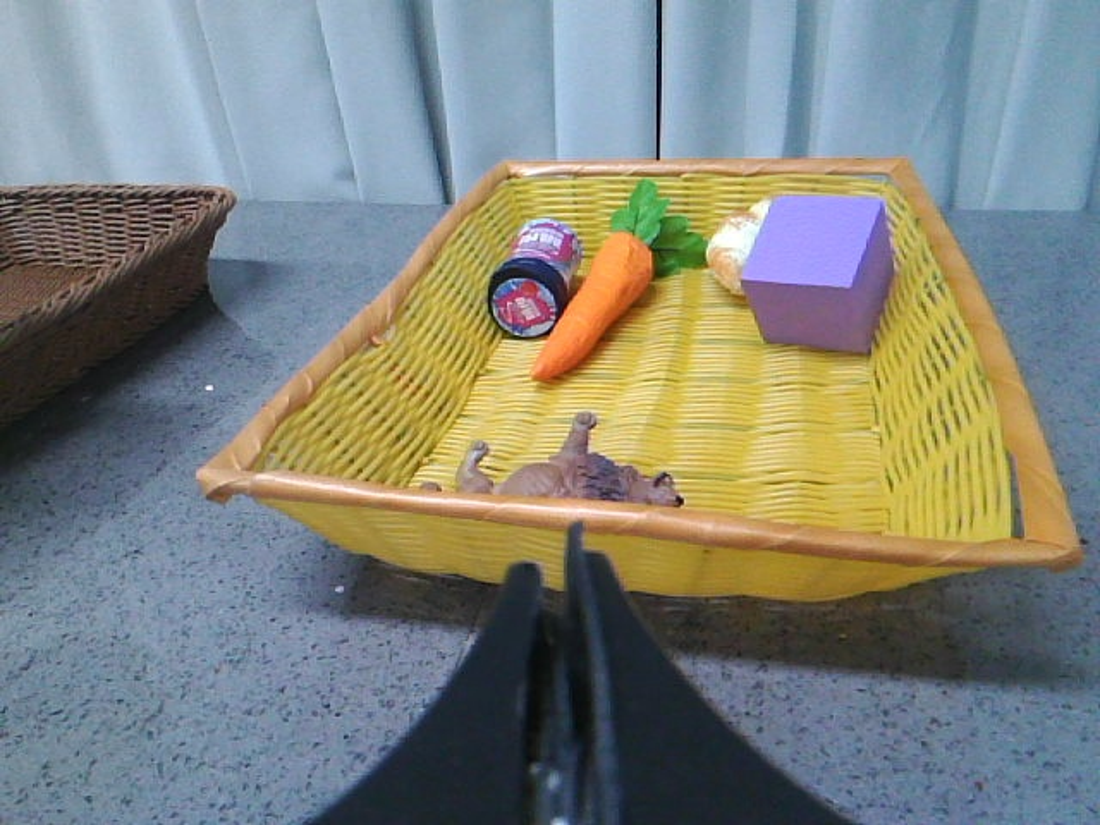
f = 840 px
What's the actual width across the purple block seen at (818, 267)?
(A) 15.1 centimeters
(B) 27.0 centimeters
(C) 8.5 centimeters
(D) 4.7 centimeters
(C) 8.5 centimeters
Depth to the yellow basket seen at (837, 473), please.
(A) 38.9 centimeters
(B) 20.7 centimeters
(A) 38.9 centimeters
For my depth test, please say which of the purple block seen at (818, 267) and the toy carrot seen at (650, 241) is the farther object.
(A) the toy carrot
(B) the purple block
(A) the toy carrot
